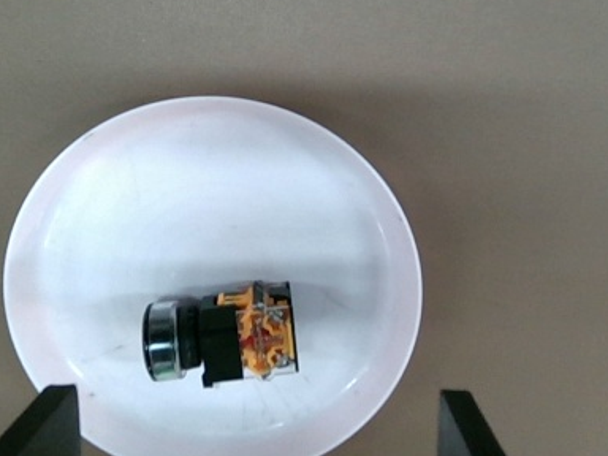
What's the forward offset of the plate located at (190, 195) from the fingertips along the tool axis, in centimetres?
roughly 11.8 centimetres
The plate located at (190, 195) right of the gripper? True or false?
false
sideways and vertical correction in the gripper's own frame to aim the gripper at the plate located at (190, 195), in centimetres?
3.9 centimetres left and 4.0 centimetres up
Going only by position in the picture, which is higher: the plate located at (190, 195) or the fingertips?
the plate located at (190, 195)
